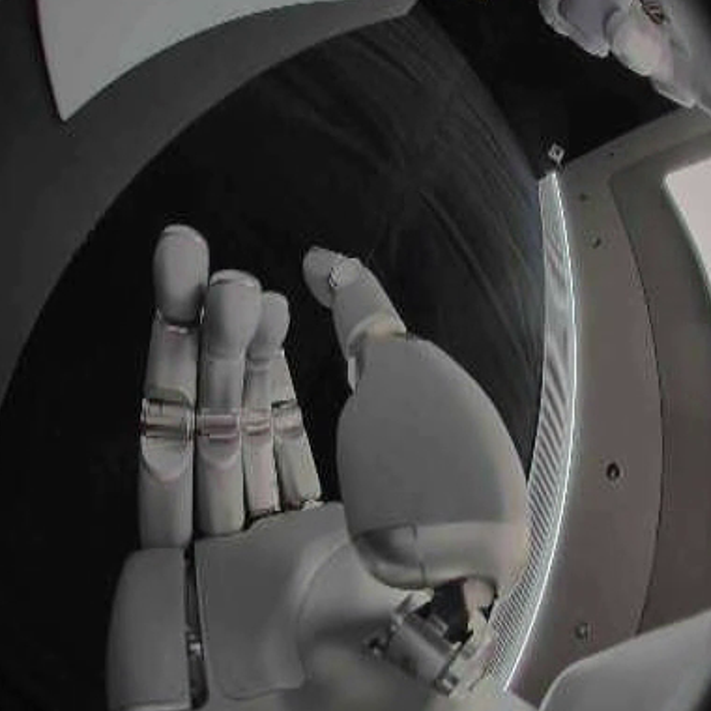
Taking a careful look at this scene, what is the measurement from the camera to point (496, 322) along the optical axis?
1197 millimetres

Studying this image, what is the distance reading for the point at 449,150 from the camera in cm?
117.3

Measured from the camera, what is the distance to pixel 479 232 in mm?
1210

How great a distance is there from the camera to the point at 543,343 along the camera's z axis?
1.613 m

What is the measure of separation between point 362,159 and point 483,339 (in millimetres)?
808

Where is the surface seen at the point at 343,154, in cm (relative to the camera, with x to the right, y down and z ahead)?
(-2.8, -55.1, 76.5)

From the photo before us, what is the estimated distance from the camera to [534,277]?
163.1cm

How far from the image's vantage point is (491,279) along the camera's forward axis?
121.1 cm

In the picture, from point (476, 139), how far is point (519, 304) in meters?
0.931

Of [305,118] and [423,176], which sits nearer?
[305,118]

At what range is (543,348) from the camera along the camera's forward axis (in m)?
1.604

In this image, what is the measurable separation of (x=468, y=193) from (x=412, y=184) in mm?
477

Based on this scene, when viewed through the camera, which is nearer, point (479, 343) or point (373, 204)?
point (373, 204)

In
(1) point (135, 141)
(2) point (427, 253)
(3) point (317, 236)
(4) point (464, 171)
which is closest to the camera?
(1) point (135, 141)

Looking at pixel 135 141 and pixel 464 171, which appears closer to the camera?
pixel 135 141

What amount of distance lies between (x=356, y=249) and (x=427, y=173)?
1.927 ft

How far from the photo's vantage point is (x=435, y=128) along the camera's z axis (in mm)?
1126

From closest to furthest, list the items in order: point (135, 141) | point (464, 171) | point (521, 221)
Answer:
point (135, 141)
point (464, 171)
point (521, 221)

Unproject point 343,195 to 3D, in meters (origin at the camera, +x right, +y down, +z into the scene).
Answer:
(-0.031, -0.407, 0.745)

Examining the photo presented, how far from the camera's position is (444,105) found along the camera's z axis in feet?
4.076

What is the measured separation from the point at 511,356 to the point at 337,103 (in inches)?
50.58

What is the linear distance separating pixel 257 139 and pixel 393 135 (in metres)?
0.614

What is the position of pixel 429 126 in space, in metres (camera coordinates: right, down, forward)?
(0.412, -0.949, 1.099)
